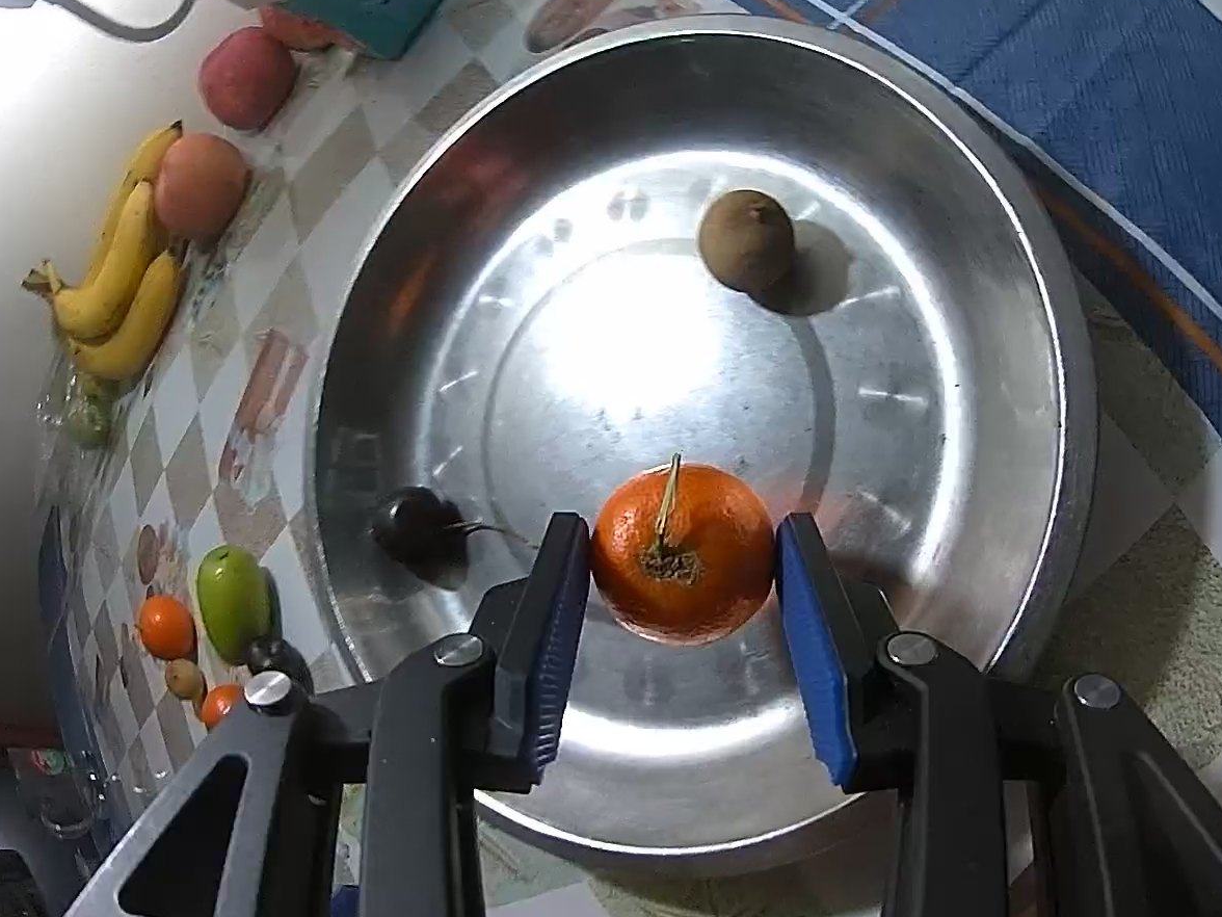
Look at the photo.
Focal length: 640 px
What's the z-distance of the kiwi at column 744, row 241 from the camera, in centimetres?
I'd estimate 15.8 cm.
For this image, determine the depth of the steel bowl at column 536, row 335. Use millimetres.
It's roughly 206 mm from the lens.
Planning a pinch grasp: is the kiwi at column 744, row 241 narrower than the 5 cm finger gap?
Yes.
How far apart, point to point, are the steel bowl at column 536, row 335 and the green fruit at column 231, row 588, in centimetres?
My estimate is 18.6 cm.
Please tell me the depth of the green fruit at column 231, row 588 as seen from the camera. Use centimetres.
Close to 21.9 cm.
